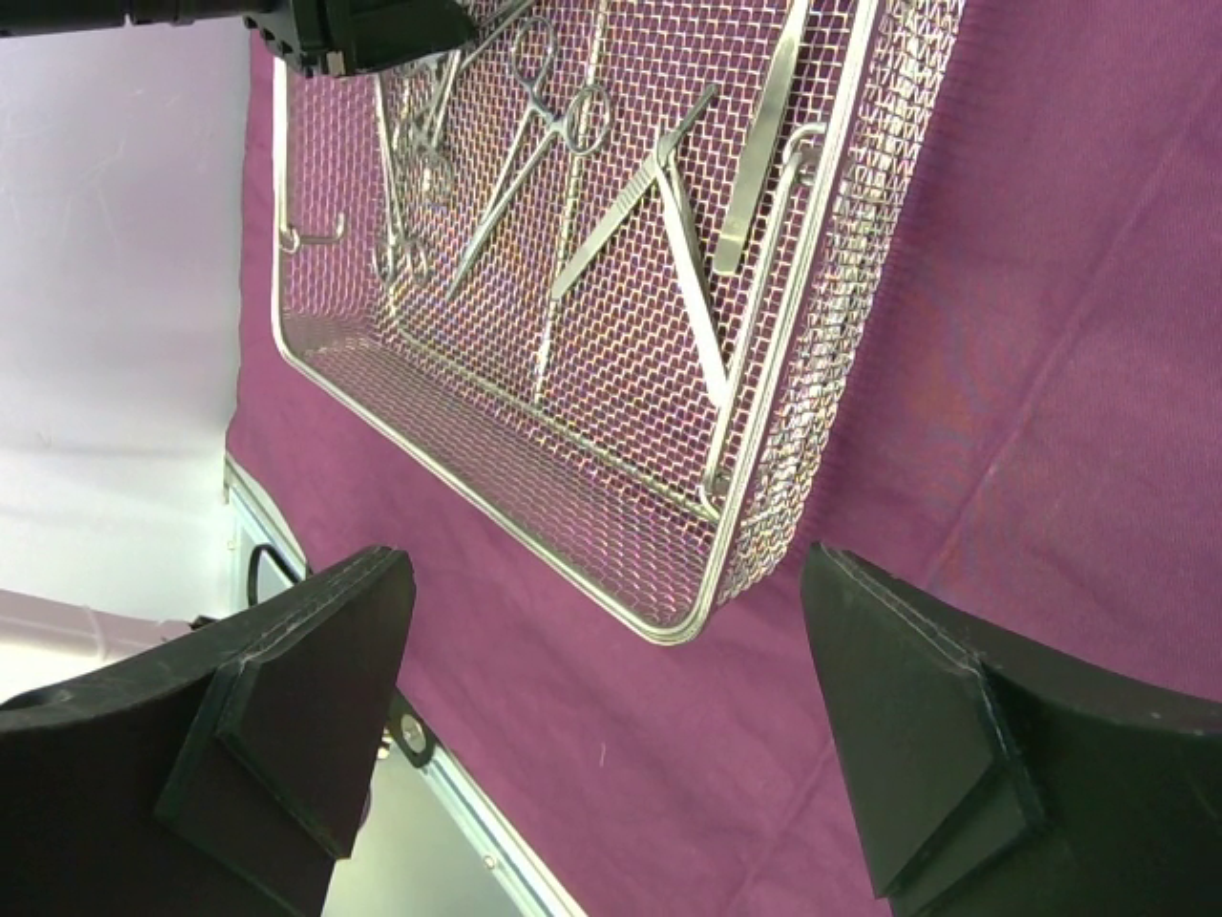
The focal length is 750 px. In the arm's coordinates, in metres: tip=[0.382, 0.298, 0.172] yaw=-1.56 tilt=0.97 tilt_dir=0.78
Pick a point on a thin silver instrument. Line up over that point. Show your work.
Thin silver instrument: at (766, 125)
Going straight down, the gripper lands at: (921, 437)
Error right in the picture ≈ -0.065 m
Error up in the picture ≈ 0.107 m
Picture right, in the arm's axes = (cos(yaw), sin(yaw)) = (cos(-1.56), sin(-1.56)) = (0.011, -1.000)
Picture up, in the arm's axes = (-sin(yaw), cos(yaw)) = (1.000, 0.011)
Move = error right · picture right + error up · picture up = -0.065 · (0.011, -1.000) + 0.107 · (1.000, 0.011) = (0.106, 0.066) m
Target = tip + move = (0.382, 0.298) + (0.106, 0.066) = (0.488, 0.364) m
Length of the move = √(0.106² + 0.066²) = 0.125 m
Lined up before the move (within 0.02 m)? 0.125 ≥ 0.02, so no
